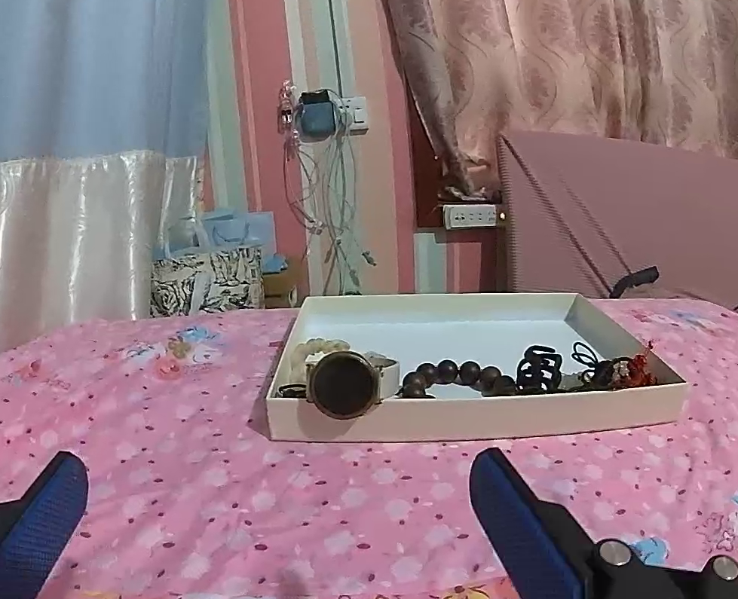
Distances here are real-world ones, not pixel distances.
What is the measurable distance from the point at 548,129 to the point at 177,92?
922 mm

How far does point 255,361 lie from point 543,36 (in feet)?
3.671

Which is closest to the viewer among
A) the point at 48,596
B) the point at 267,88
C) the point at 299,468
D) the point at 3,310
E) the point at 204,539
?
the point at 48,596

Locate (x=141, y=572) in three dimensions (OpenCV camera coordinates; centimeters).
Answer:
(-10.0, 12.7, 17.0)

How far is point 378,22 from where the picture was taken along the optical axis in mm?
1033

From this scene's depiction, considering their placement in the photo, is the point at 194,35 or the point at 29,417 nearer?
the point at 29,417

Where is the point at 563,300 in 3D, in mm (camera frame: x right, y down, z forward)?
(225, -2, 503)

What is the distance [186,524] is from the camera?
8.12 inches

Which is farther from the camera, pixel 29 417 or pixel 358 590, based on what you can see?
pixel 29 417

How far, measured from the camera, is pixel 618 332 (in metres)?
0.398

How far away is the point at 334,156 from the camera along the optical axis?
1.103 metres

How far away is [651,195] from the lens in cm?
108.7

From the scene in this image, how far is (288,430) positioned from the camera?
290 mm

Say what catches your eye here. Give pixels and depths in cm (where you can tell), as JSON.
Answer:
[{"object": "shallow white tray", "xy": [473, 426], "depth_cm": 28.8}, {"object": "pink headboard", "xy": [691, 230]}, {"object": "pink floral bedspread", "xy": [201, 471], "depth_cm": 25.3}, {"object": "red charm", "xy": [638, 369], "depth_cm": 32.2}, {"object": "round dark-faced watch", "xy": [341, 386], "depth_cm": 27.5}, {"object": "black hair clip", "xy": [540, 371], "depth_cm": 32.5}]

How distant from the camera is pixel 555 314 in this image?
0.504m

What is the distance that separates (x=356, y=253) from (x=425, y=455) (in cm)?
91.1

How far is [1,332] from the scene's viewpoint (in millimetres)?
417

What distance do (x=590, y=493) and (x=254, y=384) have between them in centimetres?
26.8
